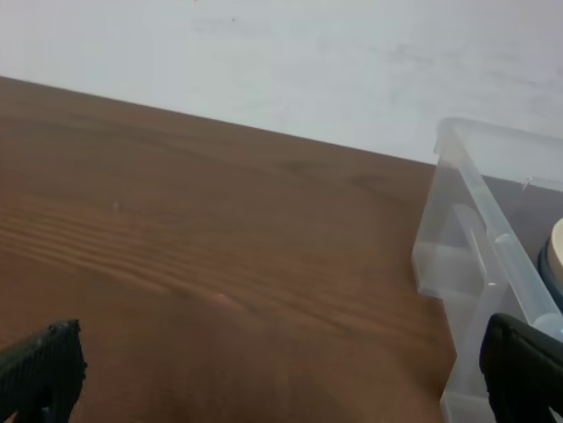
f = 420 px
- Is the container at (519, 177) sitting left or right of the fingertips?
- Pretty sure it's right.
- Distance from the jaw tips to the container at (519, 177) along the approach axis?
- 27.7 centimetres along the approach axis.
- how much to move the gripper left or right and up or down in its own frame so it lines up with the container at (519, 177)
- You'd move 22.4 centimetres to the right and 8.4 centimetres down.
